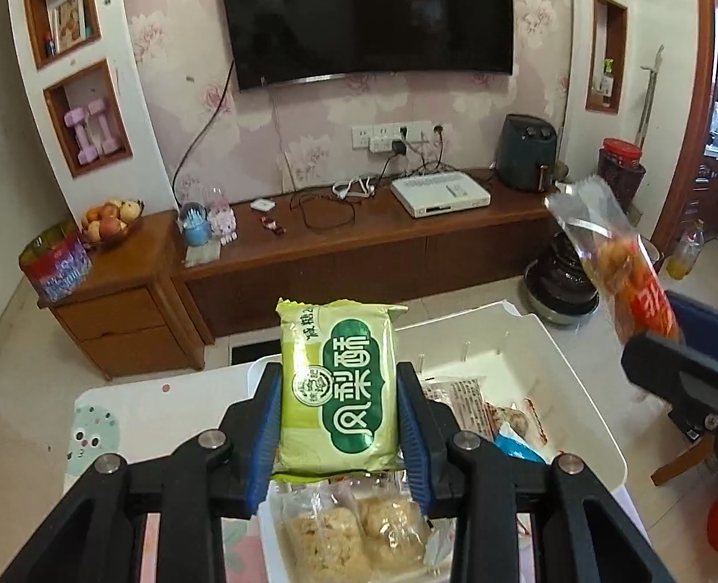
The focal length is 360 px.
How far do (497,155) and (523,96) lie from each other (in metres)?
0.327

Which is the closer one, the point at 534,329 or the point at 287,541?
the point at 287,541

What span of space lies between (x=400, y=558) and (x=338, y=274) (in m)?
1.051

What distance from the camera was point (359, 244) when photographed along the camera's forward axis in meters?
1.163

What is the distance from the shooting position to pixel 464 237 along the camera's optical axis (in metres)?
1.269

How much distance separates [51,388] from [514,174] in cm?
228.2

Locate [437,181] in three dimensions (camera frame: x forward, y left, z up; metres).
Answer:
(1.338, -0.315, 0.434)

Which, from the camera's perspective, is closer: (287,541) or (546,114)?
(287,541)

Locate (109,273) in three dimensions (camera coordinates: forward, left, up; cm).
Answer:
(90.6, 77.1, 5.3)

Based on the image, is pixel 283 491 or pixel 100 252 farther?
pixel 100 252

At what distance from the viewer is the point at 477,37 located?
1061 mm

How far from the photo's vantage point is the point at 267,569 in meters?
0.197

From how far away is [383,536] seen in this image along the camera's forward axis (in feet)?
0.857

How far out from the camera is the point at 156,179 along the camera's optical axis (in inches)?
43.79

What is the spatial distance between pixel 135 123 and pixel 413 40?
3.395 feet

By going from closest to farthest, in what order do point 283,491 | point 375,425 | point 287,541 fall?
1. point 375,425
2. point 287,541
3. point 283,491

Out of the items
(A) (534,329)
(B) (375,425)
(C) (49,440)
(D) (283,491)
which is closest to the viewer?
(B) (375,425)

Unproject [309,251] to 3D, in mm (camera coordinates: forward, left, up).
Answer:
(1134, 158, 130)

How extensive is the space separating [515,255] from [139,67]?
5.441 ft

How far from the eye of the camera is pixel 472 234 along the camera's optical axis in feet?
4.150

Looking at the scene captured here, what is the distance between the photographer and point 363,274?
1278 mm

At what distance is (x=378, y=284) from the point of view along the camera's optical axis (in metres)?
1.333

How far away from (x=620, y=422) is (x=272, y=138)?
1682 mm
